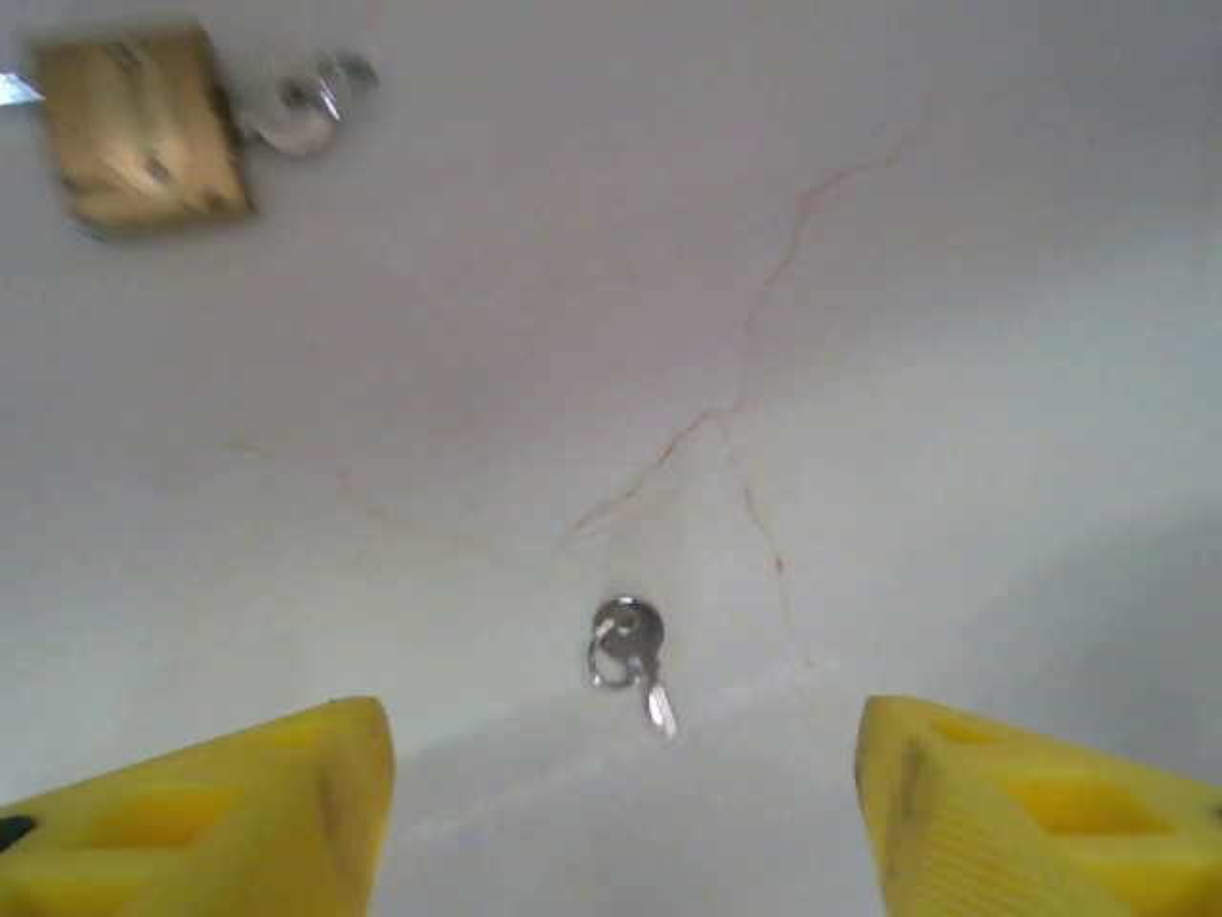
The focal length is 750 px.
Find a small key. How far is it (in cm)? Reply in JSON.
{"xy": [631, 631], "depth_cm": 15.1}
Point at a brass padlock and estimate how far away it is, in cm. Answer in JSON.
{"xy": [146, 128], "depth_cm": 11.6}
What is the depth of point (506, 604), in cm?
14.5
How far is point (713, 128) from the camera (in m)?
0.150
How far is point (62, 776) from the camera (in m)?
0.129
